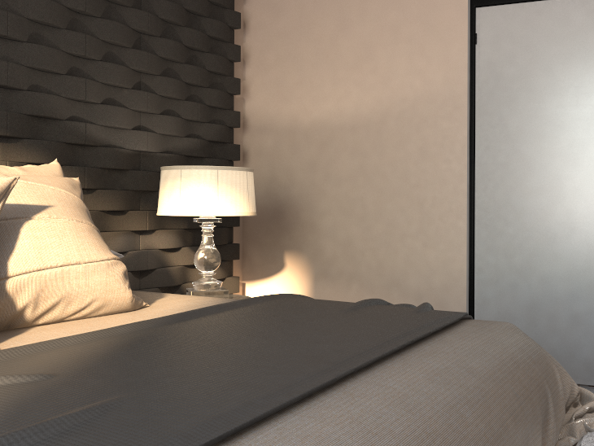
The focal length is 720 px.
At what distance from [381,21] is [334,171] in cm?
91

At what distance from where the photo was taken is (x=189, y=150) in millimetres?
4013

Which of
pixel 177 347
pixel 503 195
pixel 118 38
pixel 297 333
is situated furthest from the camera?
pixel 503 195

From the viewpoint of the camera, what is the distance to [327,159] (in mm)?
4285

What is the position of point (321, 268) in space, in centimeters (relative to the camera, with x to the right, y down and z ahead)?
(15, 28, 432)

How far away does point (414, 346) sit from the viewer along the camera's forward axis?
1682 mm

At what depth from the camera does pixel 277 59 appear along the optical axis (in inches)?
175

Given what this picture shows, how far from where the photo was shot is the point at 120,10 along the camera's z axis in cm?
359

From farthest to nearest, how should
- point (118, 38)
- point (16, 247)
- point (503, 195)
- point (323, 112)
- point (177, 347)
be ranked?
point (323, 112), point (503, 195), point (118, 38), point (16, 247), point (177, 347)

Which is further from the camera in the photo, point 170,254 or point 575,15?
point 170,254

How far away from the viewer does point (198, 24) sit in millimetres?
4109

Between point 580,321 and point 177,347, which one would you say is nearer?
point 177,347

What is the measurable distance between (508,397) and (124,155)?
2503mm

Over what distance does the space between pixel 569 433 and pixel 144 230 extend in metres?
2.45

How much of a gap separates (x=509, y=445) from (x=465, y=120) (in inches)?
104

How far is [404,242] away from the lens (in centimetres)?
403

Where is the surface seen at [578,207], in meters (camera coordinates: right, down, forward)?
(1.46, -0.08, 3.57)

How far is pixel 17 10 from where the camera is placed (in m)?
3.09

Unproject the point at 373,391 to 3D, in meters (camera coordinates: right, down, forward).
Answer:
(0.14, 0.31, 1.32)

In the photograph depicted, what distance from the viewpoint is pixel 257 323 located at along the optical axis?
179 cm

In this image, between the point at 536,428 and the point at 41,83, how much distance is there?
2.51 metres

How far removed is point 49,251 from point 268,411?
3.25ft

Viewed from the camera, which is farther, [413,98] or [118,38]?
[413,98]
